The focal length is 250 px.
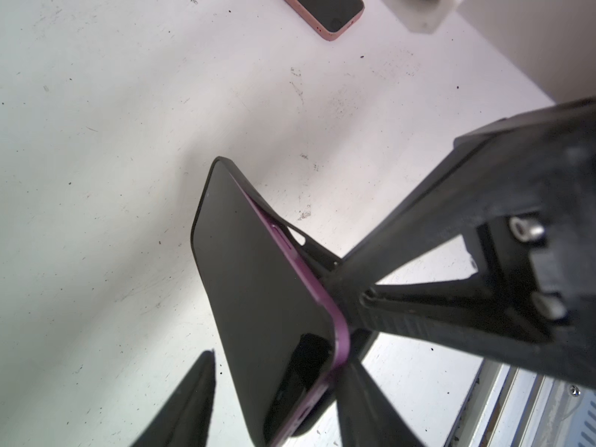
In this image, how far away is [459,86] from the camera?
34.9 centimetres

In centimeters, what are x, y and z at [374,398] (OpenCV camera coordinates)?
(2.0, 4.4, 7.0)

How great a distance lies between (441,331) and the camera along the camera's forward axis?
86 millimetres

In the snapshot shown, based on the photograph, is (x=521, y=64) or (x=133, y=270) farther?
(x=521, y=64)

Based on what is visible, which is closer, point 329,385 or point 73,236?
point 329,385

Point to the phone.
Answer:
(260, 291)

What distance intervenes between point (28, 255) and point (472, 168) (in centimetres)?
32.0

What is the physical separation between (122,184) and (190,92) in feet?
0.385

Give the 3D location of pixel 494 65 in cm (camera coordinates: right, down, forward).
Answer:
(27.0, -20.5, 37.0)

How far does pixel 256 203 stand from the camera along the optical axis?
5.06 inches

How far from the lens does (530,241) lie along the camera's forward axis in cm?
7.3

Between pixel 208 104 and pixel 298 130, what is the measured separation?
0.104 m

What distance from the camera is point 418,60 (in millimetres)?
342

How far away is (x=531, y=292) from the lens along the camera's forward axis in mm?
79

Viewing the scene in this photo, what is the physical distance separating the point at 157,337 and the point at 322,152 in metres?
0.239

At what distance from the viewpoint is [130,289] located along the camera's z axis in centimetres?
21.7

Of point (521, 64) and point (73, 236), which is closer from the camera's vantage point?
point (73, 236)

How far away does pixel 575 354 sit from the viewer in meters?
0.073
